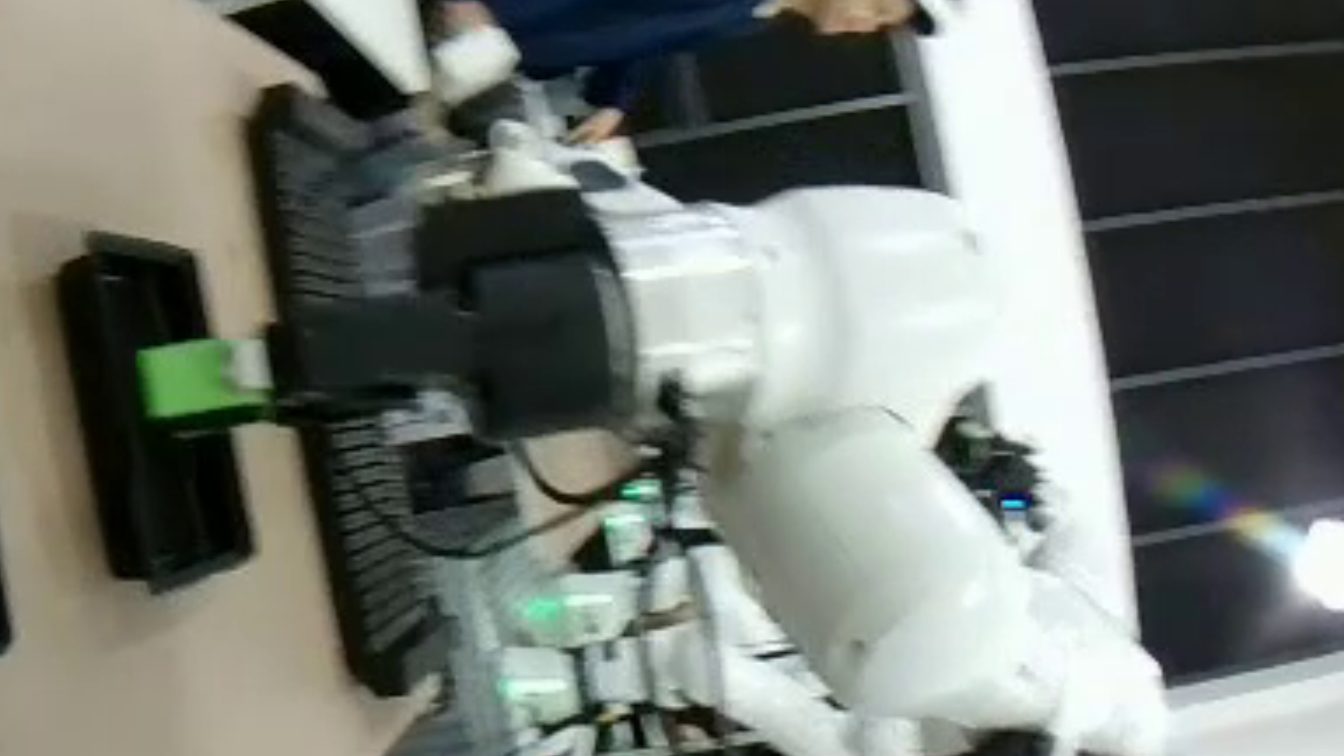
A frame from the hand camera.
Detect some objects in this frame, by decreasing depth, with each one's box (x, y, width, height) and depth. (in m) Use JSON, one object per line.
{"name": "black keyboard", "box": [248, 88, 200, 608], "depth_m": 1.022}
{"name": "black plastic tray", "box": [56, 234, 200, 358], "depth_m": 0.701}

